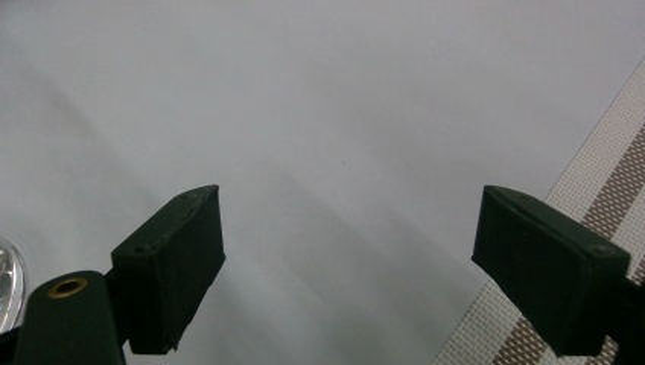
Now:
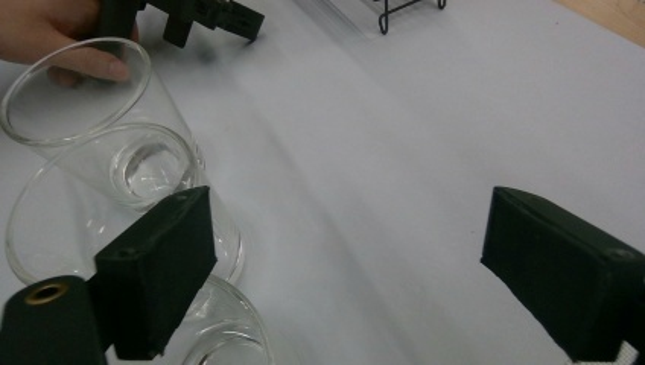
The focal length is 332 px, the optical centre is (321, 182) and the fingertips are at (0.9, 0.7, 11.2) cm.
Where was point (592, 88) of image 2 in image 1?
out of view
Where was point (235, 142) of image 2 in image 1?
[7, 125]
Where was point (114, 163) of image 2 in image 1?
out of view
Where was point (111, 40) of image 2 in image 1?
out of view
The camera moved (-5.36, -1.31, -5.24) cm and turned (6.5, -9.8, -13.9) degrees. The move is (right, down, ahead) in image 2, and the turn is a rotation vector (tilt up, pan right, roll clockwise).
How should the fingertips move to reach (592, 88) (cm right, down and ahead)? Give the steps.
Same point in image 1: out of view, so can't triangulate
Depth by eye: about 23.6 cm
Right of the camera: about 19.5 cm
Down from the camera: about -6.7 cm
From the fingertips = (right, down, depth) - fingertips = (19.5, -6.7, 23.6) - (0.9, 0.7, 11.2) = (18.6, -7.4, 12.4) cm
Between the fingers? no
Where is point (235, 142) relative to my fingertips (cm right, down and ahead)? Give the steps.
Same point in image 1: (7, 125)
Lens distortion: small
With the camera's turn undone = (7, 125) rotated by (-6.5, 9.8, 13.9) degrees = (120, 111)
Parallax in x = 120 - 235 = -115 px
Pixels from centre = 120 - 321 = -201 px
Depth = (focal length * move right - pixels from centre * move ahead) / parallax = (332 * (-5.36) - (-201) * (-5.24)) / (-115) = (-1779.52 - 1053.24) / (-115) = -2832.76 / (-115) = 24.6 cm
Right of the camera = (x - centre x) * depth / focal length = (235 - 321) * 24.6 / 332 = -6.4 cm
Down from the camera = (y - centre y) * depth / focal length = (142 - 182) * 24.6 / 332 = -3.0 cm
From the fingertips = (right, down, depth) - fingertips = (-6.4, -3.0, 24.6) - (0.9, 0.7, 11.2) = (-7.3, -3.7, 13.4) cm
Between the fingers? no
